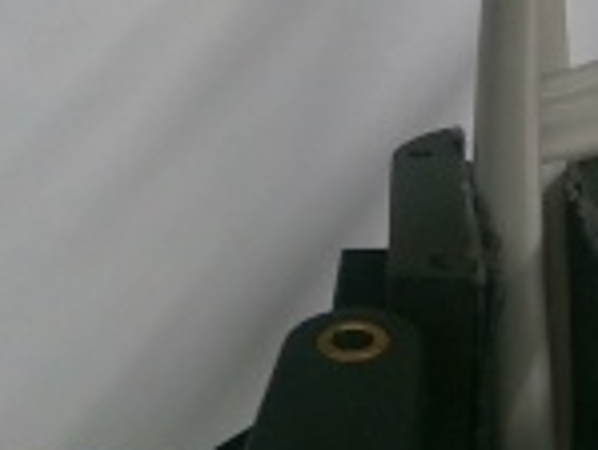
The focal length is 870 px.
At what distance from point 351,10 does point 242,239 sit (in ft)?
0.244

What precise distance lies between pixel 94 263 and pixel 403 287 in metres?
0.165

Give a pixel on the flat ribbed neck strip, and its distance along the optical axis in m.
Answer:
(523, 271), 0.089 m

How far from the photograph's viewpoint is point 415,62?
24.0cm

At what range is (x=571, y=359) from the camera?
0.277 ft

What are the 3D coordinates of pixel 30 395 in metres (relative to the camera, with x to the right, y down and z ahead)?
(-0.062, 0.040, 0.222)

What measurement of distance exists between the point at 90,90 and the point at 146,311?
6.7cm

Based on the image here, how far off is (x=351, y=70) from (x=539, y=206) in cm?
15.6

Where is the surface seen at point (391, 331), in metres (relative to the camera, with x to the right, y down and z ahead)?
(0.008, 0.009, 0.074)

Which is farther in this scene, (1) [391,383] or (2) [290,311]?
(2) [290,311]

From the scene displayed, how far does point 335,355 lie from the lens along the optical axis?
7.1 cm

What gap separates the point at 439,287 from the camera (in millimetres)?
78

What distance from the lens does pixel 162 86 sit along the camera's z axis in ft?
0.813

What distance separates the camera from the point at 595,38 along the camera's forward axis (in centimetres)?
23.6

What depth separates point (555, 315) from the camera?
87 mm

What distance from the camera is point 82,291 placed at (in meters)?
0.230

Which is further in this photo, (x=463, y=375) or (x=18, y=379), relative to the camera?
(x=18, y=379)

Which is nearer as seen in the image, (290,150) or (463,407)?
(463,407)
